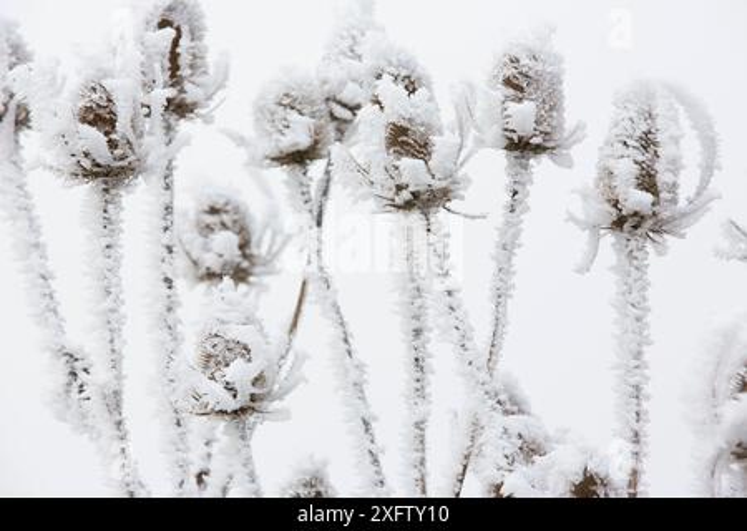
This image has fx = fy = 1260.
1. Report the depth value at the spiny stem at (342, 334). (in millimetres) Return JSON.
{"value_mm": 618}
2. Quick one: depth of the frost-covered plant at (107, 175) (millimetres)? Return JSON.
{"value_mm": 592}
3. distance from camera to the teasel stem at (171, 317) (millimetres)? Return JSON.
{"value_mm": 604}
